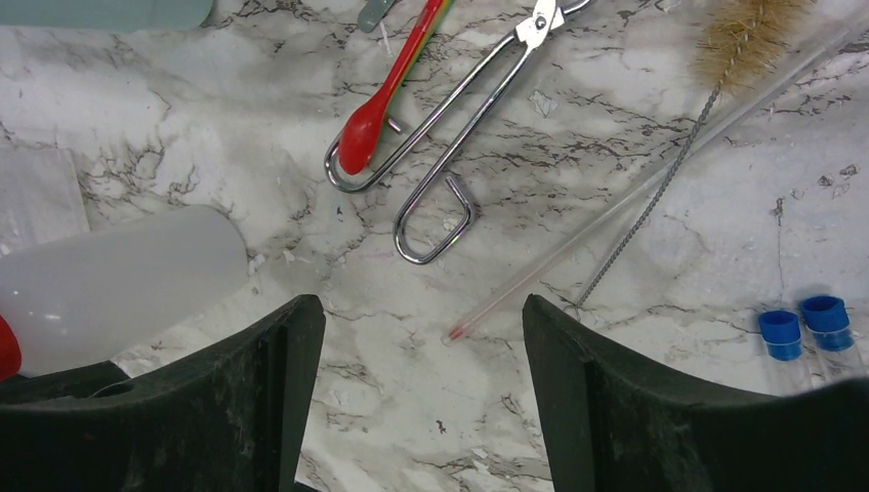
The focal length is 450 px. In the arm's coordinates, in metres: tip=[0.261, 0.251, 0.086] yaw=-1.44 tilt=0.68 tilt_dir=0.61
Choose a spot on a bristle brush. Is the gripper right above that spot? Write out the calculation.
Bristle brush: at (749, 30)
Spot straight below the gripper: (478, 248)
Offset right in the picture ≈ 0.096 m
Offset up in the picture ≈ 0.089 m
Picture right, in the arm's axes = (cos(yaw), sin(yaw)) = (cos(-1.44), sin(-1.44)) = (0.130, -0.991)
Picture up, in the arm's axes = (-sin(yaw), cos(yaw)) = (0.991, 0.130)
Move = offset right × picture right + offset up × picture up = 0.096 × (0.130, -0.991) + 0.089 × (0.991, 0.130) = (0.101, -0.084) m
Target = tip + move = (0.261, 0.251) + (0.101, -0.084) = (0.362, 0.167) m
Length of the move = √(0.101² + (-0.084)²) = 0.131 m
Lined up (within 0.02 m)? 0.131 ≥ 0.02, so no
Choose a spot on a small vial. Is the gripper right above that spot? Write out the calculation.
Small vial: at (825, 315)
Spot straight below the gripper: (478, 248)
Offset right in the picture ≈ 0.136 m
Offset up in the picture ≈ -0.011 m
Picture right, in the arm's axes = (cos(yaw), sin(yaw)) = (cos(-1.44), sin(-1.44)) = (0.130, -0.991)
Picture up, in the arm's axes = (-sin(yaw), cos(yaw)) = (0.991, 0.130)
Move = offset right × picture right + offset up × picture up = 0.136 × (0.130, -0.991) + (-0.011) × (0.991, 0.130) = (0.007, -0.136) m
Target = tip + move = (0.261, 0.251) + (0.007, -0.136) = (0.268, 0.115) m
Length of the move = √(0.007² + (-0.136)²) = 0.136 m
Lined up (within 0.02 m)? 0.136 ≥ 0.02, so no
